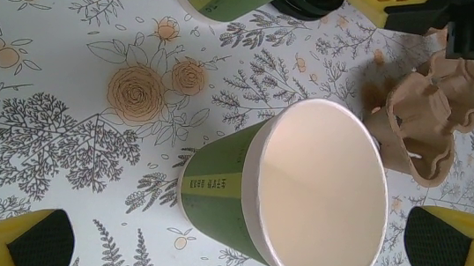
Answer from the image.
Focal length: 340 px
Measured against the claw, the cup at (287, 190) lies right.
The gripper's remaining advance to be level with the cup at (287, 190) is 0.12 meters.
